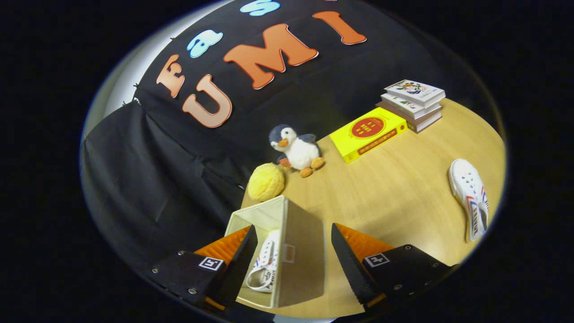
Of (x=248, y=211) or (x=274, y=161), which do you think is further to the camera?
(x=274, y=161)

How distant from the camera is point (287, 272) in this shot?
16.9cm

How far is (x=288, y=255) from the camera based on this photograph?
0.195 metres

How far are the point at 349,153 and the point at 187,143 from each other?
0.981 metres

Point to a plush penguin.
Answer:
(296, 149)

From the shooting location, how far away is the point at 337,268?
0.233 metres

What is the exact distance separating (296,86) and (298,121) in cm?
20.6

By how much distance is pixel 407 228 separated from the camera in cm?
20.5

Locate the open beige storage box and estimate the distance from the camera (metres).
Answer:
(300, 251), 0.223 metres

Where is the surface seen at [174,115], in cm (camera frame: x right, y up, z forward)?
(-77.1, 39.5, 68.1)

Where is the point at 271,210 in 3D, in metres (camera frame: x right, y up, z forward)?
(-0.046, -0.114, 0.323)

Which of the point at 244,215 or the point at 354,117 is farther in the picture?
the point at 354,117

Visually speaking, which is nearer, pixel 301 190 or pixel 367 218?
pixel 367 218

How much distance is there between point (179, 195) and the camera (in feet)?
2.407

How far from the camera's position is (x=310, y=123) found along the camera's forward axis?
0.712 m

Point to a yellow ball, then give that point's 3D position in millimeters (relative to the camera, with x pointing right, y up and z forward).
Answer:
(266, 181), at (-92, -61, 527)

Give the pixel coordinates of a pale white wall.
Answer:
(117, 85)

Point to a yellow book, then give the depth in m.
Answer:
[367, 133], 0.443 m

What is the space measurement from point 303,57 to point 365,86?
32.3 cm

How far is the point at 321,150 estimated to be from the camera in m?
0.615

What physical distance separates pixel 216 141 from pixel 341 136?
73.3 cm

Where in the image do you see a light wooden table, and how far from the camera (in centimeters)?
(394, 189), 29.1 centimeters

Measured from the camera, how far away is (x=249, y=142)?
835mm
